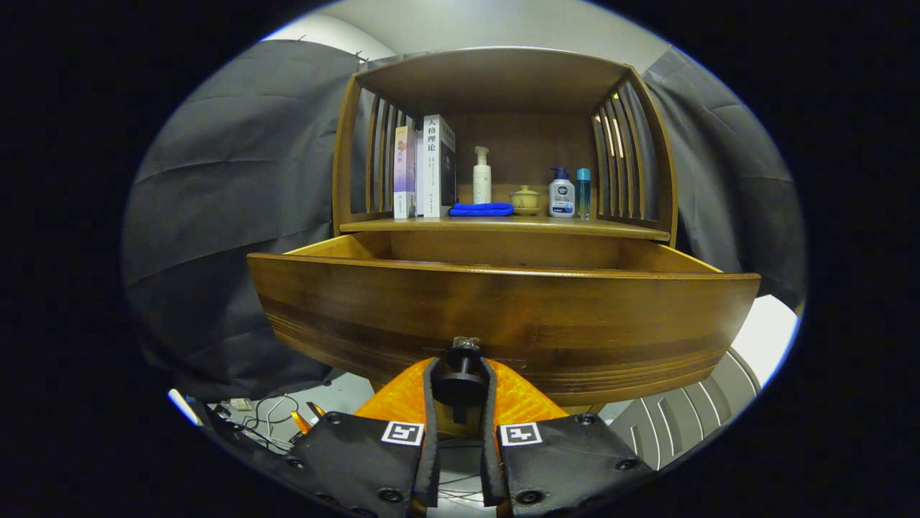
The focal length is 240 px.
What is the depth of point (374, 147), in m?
0.413
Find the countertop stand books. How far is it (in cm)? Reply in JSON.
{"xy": [425, 169], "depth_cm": 43.6}
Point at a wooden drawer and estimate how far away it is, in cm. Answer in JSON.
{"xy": [503, 317], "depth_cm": 15.0}
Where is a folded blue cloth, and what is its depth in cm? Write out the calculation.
Position in the image: (481, 210)
Edges: (450, 209), (514, 209)
Apparent span = 514 - 450 = 64 px
Actual span ~ 13.5 cm
Distance from the camera = focal length * actual span / apparent span = 240 * 13.5 / 64 = 50.6 cm
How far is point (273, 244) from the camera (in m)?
0.645
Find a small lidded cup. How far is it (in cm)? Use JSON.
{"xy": [525, 199], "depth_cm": 51.0}
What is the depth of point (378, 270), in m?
0.153
